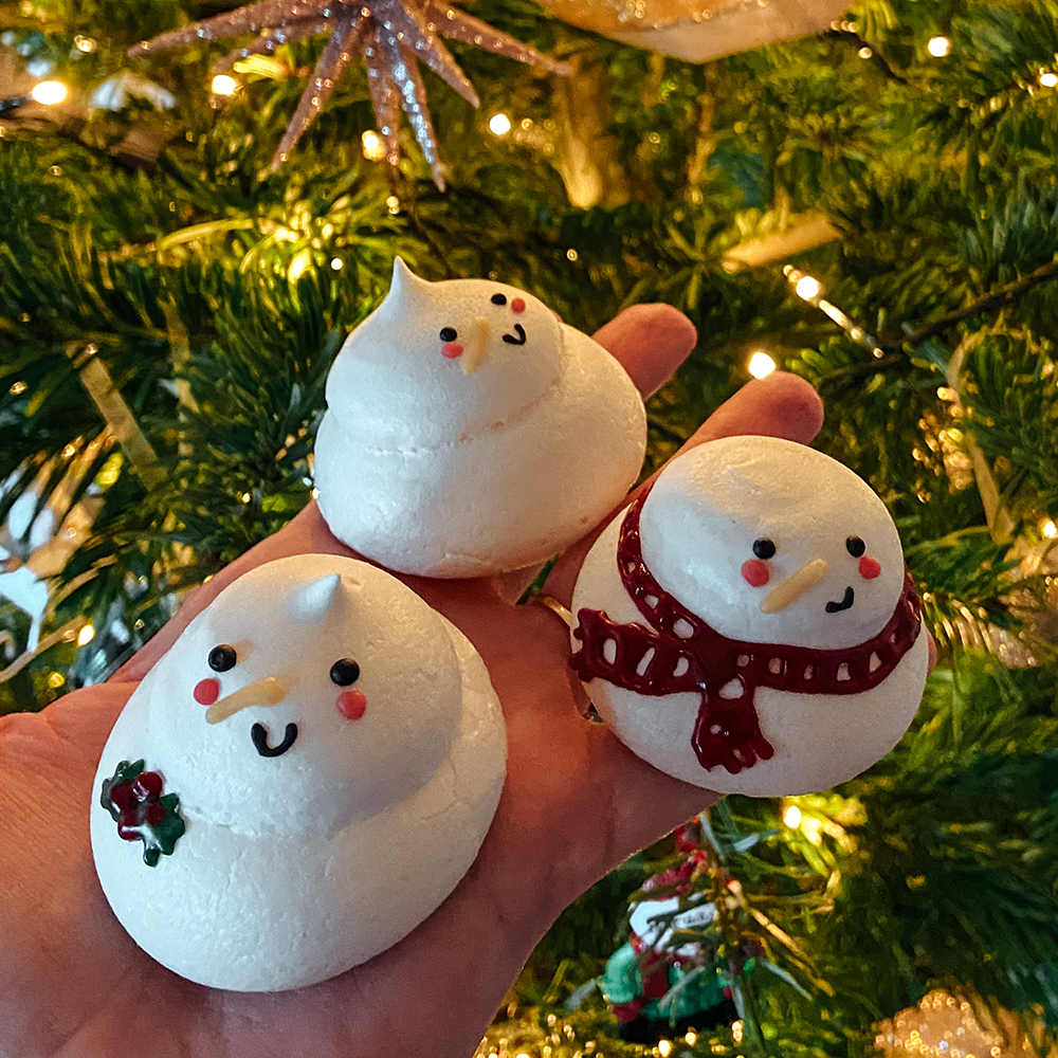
Straight-line distance, the red piped scarf seen at (x=723, y=659) to the meringue with red scarf seen at (x=752, y=620), in centimeters? -> about 0.9 cm
Work out which of pixel (x=802, y=132) and the snowman meringue seen at (x=297, y=777) is closer to the camera. -> the snowman meringue seen at (x=297, y=777)
Is the camera more than 14 cm away from the red piped scarf seen at (x=723, y=659)? -> yes
Depth of the meringue with red scarf seen at (x=752, y=620) from the viewer, in centimeters? -> about 22.2 cm
Distance of pixel (x=883, y=595) from the lens, in centimeters? -> about 22.2 cm
What depth would a depth sensor at the camera report for pixel (x=522, y=252), in centimeters? -> about 27.8 cm
Tell me the distance from the camera to pixel (x=696, y=38). I need it in centimeters. -> about 25.5 cm
